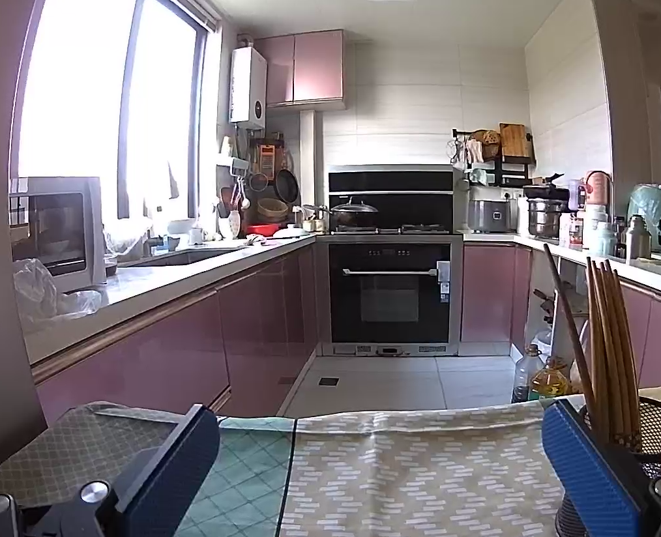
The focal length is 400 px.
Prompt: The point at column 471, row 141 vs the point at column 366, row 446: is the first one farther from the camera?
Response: Yes

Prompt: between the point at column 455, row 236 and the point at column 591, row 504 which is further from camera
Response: The point at column 455, row 236

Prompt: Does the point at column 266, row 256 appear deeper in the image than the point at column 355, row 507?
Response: Yes

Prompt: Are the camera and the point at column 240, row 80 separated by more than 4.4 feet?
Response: Yes

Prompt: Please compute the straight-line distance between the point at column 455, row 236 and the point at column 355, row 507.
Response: 7.3 feet

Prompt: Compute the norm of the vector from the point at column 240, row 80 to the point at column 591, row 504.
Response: 8.9 feet

